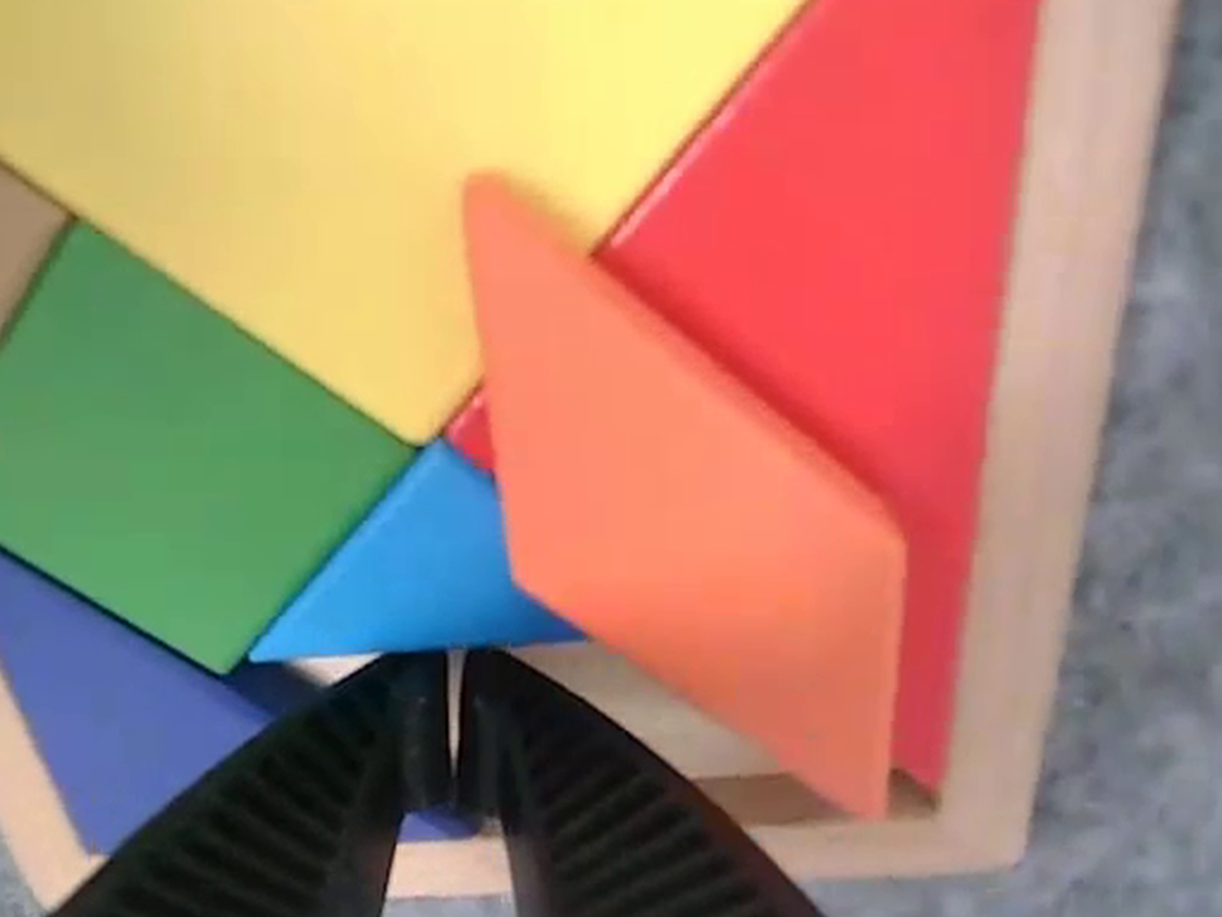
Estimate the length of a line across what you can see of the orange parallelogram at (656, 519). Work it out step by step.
Real size ≈ 2.8 cm
Edges: (569, 619), (761, 400)
Apparent size = sqrt((761 - 569)^2 + (619 - 400)^2) = 291 px
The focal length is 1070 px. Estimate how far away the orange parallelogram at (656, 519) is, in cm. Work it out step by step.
Depth = focal length * real size / apparent size = 1070 * 2.8 / 291 = 10.3 cm
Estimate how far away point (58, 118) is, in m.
0.088
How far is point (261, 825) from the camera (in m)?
0.096
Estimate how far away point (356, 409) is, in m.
0.100
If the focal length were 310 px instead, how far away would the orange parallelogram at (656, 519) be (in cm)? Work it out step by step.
Depth = focal length * real size / apparent size = 310 * 2.8 / 291 = 3.0 cm
